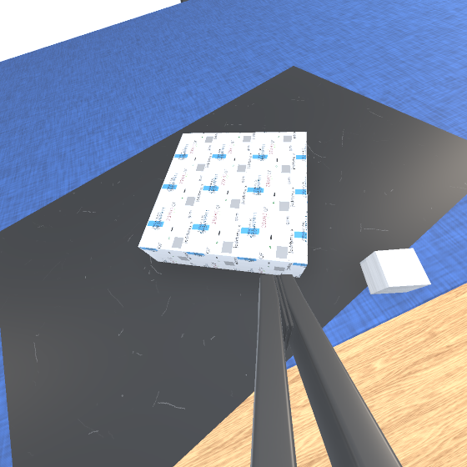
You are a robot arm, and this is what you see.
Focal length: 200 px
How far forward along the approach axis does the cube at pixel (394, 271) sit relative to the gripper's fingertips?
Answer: About 0.050m.
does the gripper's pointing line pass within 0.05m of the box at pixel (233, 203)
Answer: Yes.
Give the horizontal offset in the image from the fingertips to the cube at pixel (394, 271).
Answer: 0.121m right.
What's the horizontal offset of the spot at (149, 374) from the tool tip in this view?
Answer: 0.107m left.
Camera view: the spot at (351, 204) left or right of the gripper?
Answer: Right.
